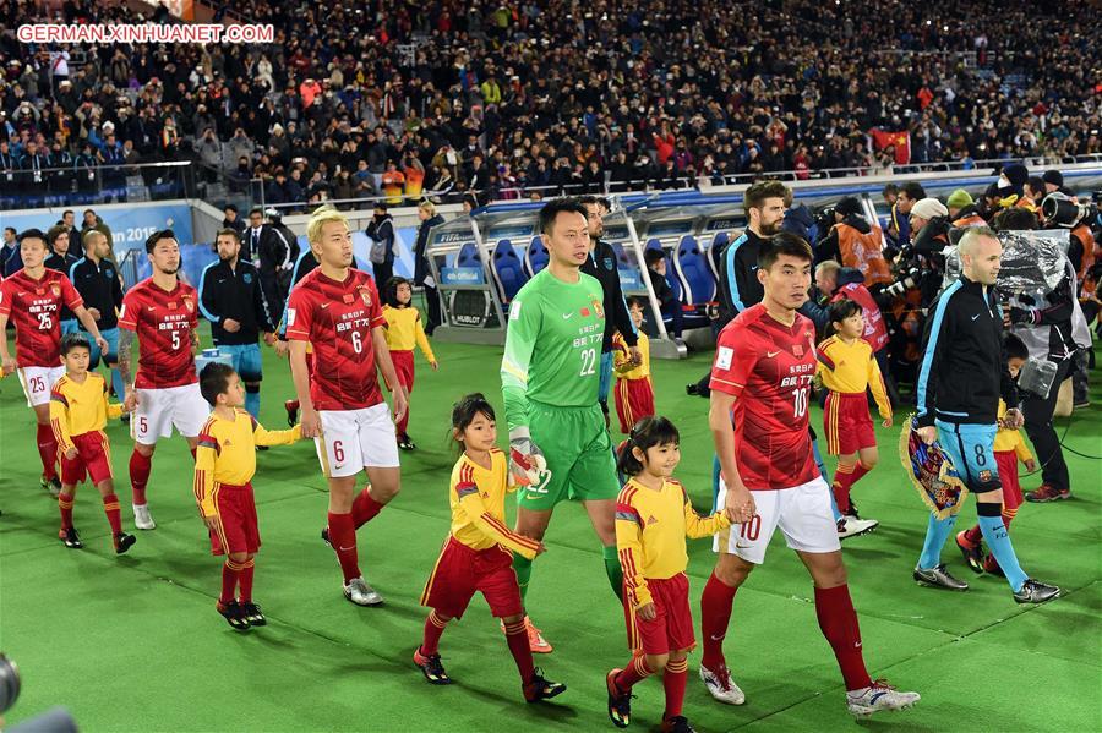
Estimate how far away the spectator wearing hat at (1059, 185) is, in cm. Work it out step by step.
Edge pixels: (1052, 169), (1066, 196)
Real size ≈ 30.5 cm
Size in pixels = sqrt((1066 - 1052)^2 + (196 - 169)^2) = 30 px
Focal length ≈ 1290 px
Distance from the camera = focal length * real size / size in pixels = 1290 * 30.5 / 30 = 1311.5 cm
